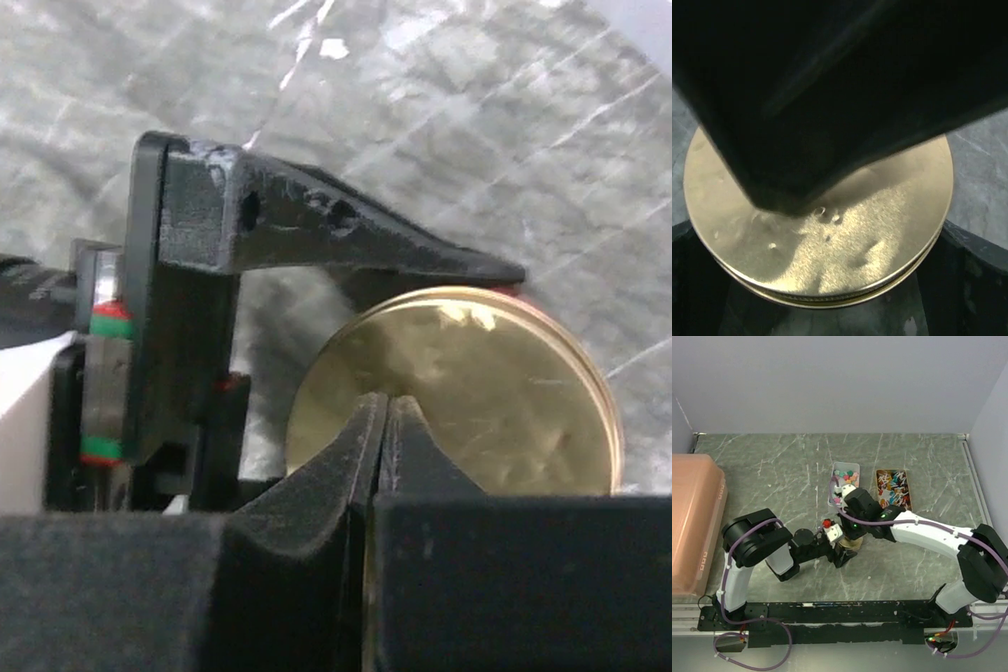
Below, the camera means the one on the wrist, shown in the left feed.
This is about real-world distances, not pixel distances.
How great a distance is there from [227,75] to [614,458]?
0.566ft

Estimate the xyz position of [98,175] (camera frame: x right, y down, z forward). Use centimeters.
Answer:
(-8.5, -5.8, 23.9)

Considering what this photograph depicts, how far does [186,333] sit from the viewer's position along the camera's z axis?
0.441ft

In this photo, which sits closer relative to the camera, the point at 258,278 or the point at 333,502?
the point at 333,502

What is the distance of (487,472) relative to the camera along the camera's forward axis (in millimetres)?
146

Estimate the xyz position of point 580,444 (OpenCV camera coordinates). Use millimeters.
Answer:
(56, 25, 138)

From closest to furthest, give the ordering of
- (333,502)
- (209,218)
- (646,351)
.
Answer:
(333,502) < (209,218) < (646,351)

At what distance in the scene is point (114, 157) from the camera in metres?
0.23

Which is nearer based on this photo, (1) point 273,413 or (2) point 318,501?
(2) point 318,501

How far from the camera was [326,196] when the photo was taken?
13.7 cm

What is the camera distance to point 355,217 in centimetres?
14.7

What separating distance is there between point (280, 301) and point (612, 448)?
0.13m

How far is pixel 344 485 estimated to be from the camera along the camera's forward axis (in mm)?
91

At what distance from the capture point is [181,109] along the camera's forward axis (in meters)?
0.22

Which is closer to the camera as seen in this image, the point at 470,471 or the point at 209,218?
the point at 209,218

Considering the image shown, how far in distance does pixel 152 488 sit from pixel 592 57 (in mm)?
177

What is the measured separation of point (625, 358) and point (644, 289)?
23mm

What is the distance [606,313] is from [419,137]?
8.4 cm

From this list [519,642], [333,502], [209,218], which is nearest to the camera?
[519,642]

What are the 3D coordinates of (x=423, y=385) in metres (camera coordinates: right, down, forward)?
(0.021, 0.012, 0.148)

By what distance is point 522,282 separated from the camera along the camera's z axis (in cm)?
20.0

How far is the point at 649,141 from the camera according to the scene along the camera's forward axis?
180 mm

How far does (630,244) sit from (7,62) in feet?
0.75
